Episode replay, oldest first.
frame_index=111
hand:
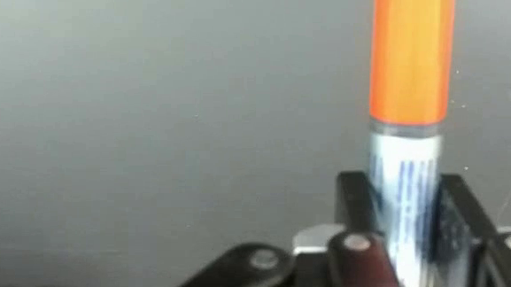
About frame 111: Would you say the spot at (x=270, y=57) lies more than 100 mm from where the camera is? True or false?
true
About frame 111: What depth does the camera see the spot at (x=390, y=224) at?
about 158 mm
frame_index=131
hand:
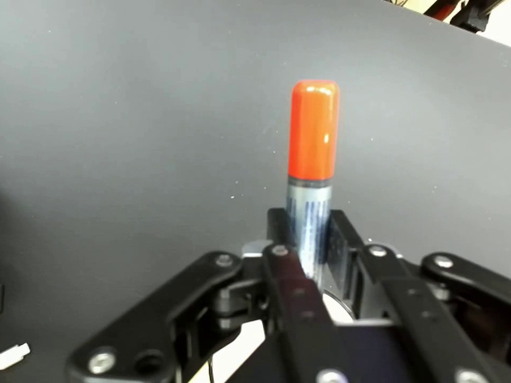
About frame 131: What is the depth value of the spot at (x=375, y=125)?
about 344 mm
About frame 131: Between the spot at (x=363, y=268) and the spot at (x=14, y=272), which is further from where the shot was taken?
the spot at (x=14, y=272)
